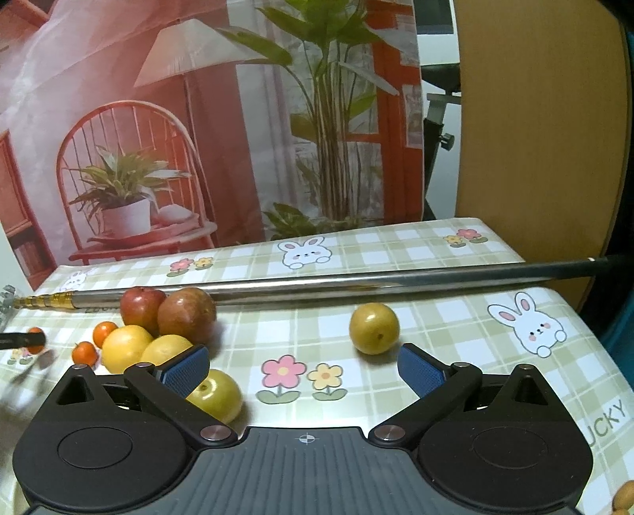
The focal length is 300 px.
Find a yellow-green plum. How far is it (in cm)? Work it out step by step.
Pixel: (373, 328)
Opposite edges: (374, 302), (374, 355)
Apparent size = 355 - 302 = 53 px
True size ~ 4.7 cm
Depth = focal length * true size / apparent size = 300 * 4.7 / 53 = 26.6 cm
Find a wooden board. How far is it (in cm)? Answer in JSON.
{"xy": [535, 131], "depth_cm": 31.0}
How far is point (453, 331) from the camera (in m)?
0.271
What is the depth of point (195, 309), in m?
0.276
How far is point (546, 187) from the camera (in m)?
0.336
